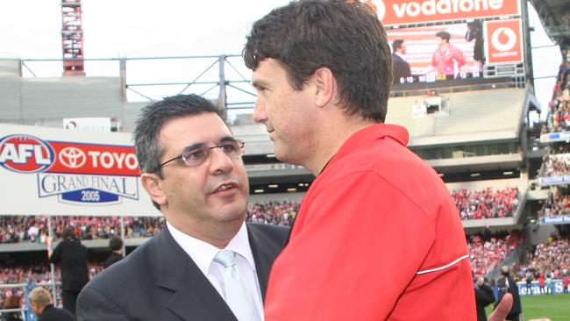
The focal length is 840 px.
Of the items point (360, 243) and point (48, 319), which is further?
point (48, 319)

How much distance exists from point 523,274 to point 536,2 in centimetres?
2561

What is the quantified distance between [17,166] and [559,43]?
55.5 m

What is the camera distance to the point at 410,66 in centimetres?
5525

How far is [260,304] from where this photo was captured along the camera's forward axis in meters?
2.94

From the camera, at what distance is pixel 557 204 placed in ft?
156

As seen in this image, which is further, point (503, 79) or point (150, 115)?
point (503, 79)

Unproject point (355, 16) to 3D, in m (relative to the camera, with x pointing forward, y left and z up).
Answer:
(1.94, -0.16, 0.34)

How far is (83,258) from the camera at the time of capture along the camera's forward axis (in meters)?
9.73

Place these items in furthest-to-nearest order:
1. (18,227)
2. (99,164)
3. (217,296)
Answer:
(18,227) → (99,164) → (217,296)

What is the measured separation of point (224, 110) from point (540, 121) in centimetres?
5846

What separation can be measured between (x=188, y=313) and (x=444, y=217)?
133 cm

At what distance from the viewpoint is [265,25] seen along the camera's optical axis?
6.50ft

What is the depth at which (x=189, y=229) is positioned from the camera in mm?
3160

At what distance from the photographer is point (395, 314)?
1.68m

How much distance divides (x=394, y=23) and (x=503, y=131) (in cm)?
1020

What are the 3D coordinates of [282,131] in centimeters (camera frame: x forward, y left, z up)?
(196, 1, 7)

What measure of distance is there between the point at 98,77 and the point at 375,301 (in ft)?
184

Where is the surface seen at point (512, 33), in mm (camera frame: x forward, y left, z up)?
(53562, -14586, 8122)

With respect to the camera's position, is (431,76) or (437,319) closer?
(437,319)

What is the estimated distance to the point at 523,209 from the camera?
51875 millimetres

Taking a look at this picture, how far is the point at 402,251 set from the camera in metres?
1.58

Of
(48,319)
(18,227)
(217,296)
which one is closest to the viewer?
(217,296)
